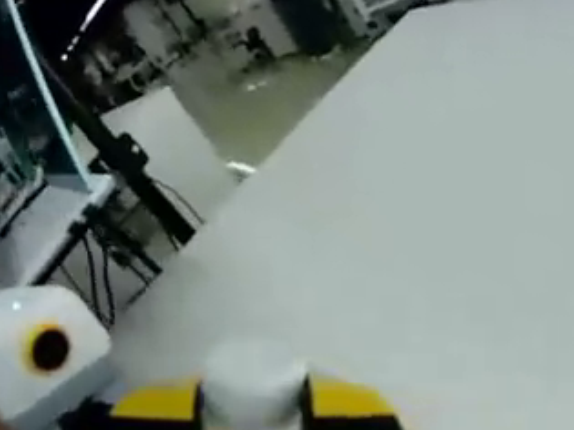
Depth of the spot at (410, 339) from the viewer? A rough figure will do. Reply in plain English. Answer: 0.25 m.
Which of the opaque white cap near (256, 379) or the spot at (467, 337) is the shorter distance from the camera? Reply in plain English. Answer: Going with the opaque white cap near (256, 379).
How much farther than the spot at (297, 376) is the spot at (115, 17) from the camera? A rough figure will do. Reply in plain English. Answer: The gap is 4.42 m.
